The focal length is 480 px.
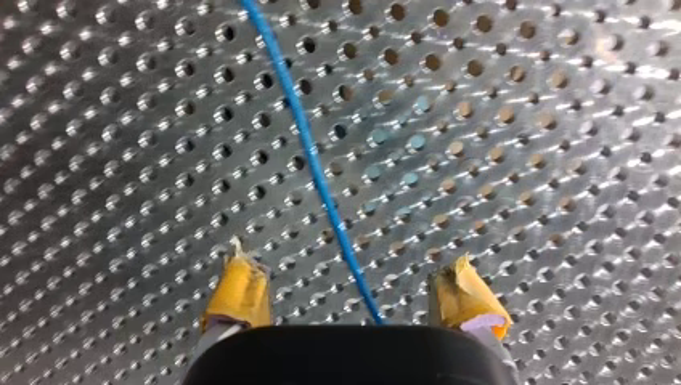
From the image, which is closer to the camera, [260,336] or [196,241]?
[260,336]

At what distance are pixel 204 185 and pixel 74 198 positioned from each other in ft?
0.251

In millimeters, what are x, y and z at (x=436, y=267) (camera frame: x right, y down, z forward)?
(52, 34, 269)

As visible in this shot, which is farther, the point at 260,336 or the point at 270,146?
the point at 270,146

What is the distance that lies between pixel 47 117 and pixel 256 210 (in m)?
0.122

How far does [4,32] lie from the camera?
0.247 meters

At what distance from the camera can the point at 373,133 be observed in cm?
24.8

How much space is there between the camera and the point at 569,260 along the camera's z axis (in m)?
0.263

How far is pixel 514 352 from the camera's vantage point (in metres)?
0.282

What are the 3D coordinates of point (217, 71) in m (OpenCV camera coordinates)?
(-0.063, -0.068, 0.244)

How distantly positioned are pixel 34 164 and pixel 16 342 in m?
0.130

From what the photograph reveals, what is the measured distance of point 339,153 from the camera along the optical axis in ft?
0.828

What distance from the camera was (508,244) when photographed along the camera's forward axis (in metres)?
0.260

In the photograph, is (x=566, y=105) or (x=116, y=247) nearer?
(x=566, y=105)

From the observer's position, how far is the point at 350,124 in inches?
9.73

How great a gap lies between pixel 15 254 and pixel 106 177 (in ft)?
0.273

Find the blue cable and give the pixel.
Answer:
[309,151]

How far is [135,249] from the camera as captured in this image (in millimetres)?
284
